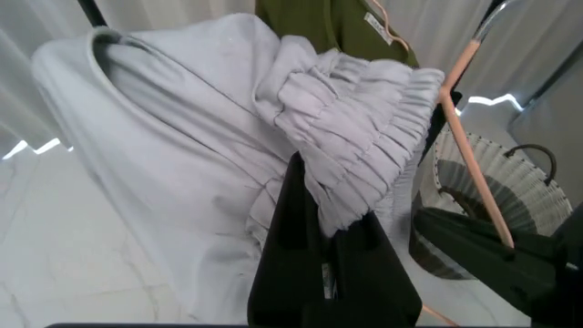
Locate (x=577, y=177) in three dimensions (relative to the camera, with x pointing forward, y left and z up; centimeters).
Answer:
(132.9, -132.1, -5.0)

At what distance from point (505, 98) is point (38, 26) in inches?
92.96

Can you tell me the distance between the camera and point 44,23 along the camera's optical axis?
108.2 cm

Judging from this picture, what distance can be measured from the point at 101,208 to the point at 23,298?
418mm

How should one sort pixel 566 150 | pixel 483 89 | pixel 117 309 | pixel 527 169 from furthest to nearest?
pixel 483 89
pixel 566 150
pixel 117 309
pixel 527 169

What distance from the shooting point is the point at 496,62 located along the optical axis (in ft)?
5.040

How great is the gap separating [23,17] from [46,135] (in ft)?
2.138

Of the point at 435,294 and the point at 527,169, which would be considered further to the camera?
the point at 435,294

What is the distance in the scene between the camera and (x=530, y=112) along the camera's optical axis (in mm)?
1534

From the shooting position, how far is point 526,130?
1558 mm

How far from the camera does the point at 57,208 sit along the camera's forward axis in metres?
1.351

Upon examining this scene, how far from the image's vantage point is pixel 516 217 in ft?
3.385

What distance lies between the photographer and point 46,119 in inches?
55.17

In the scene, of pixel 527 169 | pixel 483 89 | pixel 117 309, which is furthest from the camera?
pixel 483 89

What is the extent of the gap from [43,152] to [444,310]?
201.3 centimetres

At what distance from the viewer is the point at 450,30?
1336 millimetres

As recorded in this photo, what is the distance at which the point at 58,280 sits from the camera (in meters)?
1.170

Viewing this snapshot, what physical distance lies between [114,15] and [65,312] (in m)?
1.128

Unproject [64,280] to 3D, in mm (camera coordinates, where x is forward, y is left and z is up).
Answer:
(1170, 902, -458)

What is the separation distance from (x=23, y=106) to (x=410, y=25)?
1.777 m

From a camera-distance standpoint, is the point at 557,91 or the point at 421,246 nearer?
the point at 421,246

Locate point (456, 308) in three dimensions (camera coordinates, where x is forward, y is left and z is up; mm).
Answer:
(1106, -636, -540)

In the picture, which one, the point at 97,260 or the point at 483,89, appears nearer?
the point at 97,260
